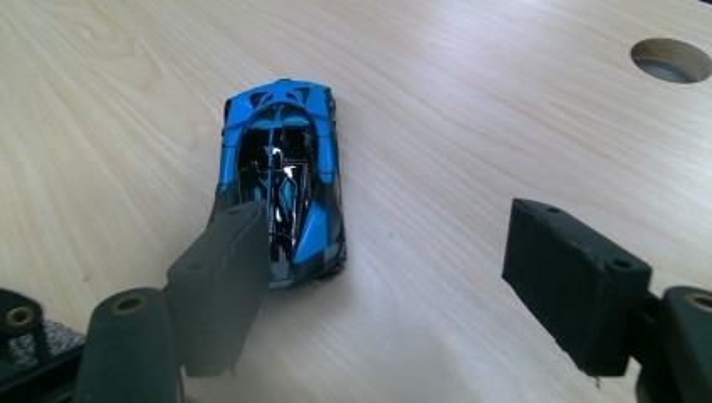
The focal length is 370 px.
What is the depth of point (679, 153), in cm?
20.9
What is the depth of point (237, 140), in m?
0.203
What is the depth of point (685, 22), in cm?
27.0
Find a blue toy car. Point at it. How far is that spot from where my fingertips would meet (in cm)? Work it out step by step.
Where the fingertips would meet: pixel (384, 222), depth ≈ 11.2 cm
Blue toy car: pixel (281, 141), depth ≈ 18.9 cm
Ahead = object depth - fingertip depth = 18.9 - 11.2 = 7.7 cm
Right of the fingertips ≈ -4.7 cm
Down from the fingertips ≈ -3.7 cm
Total distance = √(ahead² + right² + down²) = √(7.7² + (-4.7)² + (-3.7)²) = 9.8 cm
